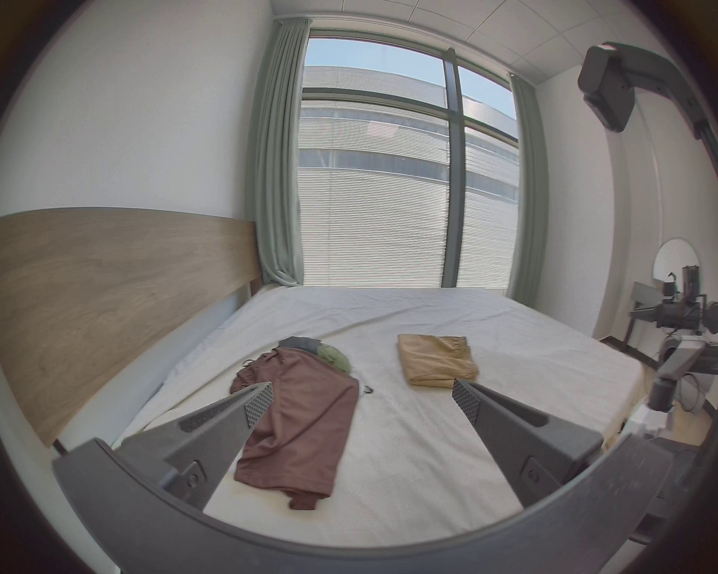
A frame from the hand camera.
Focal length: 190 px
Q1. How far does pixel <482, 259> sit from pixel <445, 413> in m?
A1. 1.7

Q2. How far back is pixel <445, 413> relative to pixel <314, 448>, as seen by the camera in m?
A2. 0.1

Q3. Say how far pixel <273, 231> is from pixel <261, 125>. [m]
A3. 0.8

